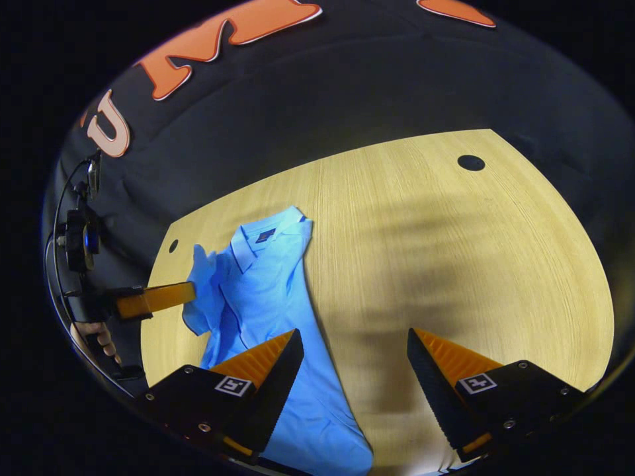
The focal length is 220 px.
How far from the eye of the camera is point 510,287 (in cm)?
16.1

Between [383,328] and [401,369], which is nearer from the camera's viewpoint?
[401,369]

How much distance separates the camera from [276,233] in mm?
366

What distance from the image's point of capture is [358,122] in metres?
0.381

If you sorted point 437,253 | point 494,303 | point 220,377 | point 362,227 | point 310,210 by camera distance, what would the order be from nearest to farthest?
point 220,377
point 494,303
point 437,253
point 362,227
point 310,210

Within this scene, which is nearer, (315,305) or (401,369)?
(401,369)

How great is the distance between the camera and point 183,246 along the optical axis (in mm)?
546

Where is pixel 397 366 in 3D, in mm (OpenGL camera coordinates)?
(80, -158, -176)

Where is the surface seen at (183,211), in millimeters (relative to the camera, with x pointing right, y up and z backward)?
(-488, 107, -648)

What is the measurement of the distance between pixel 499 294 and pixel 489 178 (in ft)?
0.750

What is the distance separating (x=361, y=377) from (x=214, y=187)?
615 mm

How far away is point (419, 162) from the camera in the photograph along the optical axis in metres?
0.344

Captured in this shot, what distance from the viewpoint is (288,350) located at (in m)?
0.120

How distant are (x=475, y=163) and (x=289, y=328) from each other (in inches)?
17.24

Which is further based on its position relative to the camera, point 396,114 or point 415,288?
point 396,114

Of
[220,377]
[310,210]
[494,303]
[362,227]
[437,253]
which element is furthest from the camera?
[310,210]

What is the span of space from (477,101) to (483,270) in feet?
1.363

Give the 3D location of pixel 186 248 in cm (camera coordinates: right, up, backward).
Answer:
(-38.4, -3.2, -52.8)

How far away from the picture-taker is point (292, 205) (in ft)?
1.295

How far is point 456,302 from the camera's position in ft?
0.618

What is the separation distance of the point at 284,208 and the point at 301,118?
219 mm

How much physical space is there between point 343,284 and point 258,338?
0.493 ft

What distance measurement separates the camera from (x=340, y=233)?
1.059 ft
